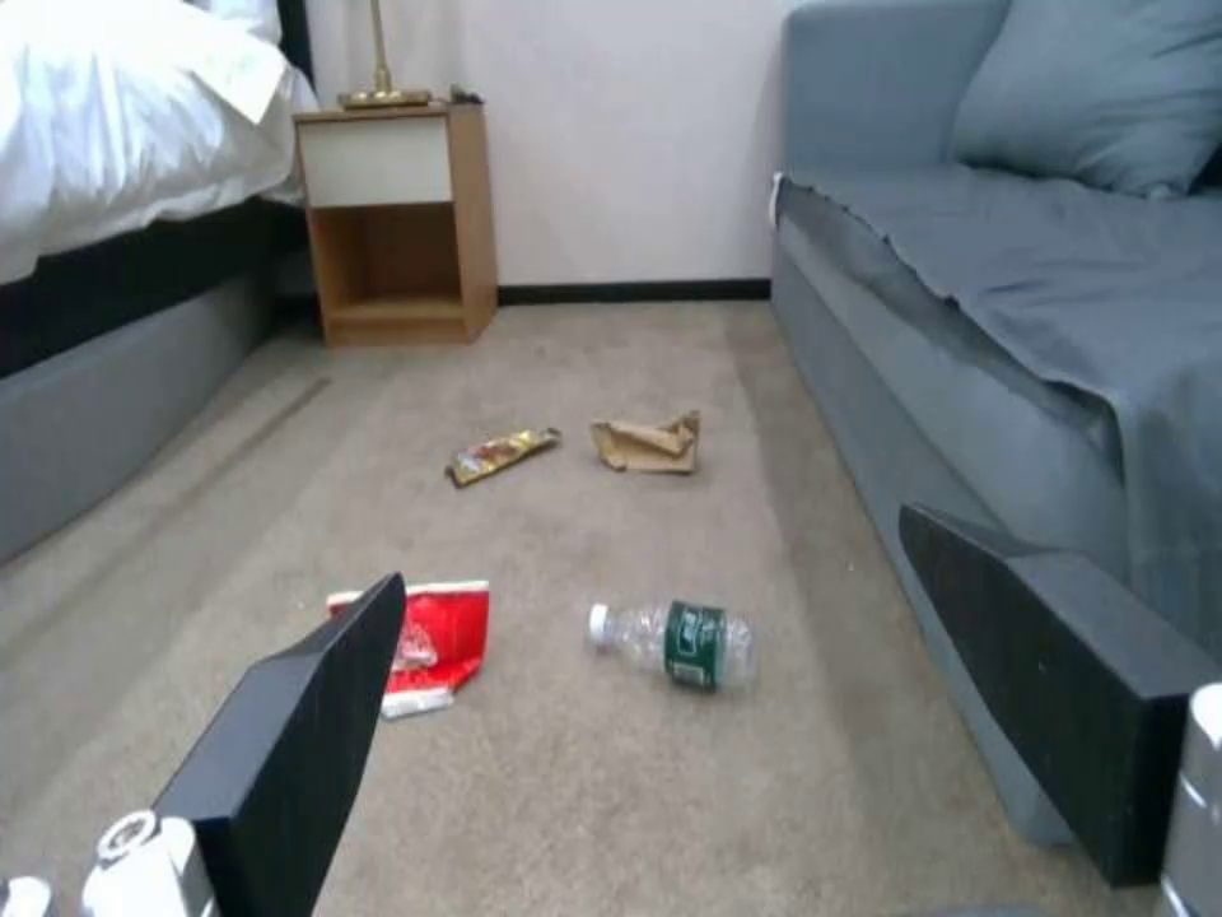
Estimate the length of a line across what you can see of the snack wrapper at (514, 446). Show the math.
Real size ~ 19.6 cm
Opposite edges: (449, 474), (555, 430)
Apparent size = sqrt((555 - 449)**2 + (474 - 430)**2) = 115 px
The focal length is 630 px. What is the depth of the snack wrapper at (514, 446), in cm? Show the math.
Distance = focal length * real size / apparent size = 630 * 19.6 / 115 = 107.4 cm
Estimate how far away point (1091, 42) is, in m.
1.020
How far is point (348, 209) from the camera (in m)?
1.658
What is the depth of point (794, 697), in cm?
63.1
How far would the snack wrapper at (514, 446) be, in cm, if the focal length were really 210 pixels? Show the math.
Distance = focal length * real size / apparent size = 210 * 19.6 / 115 = 35.8 cm
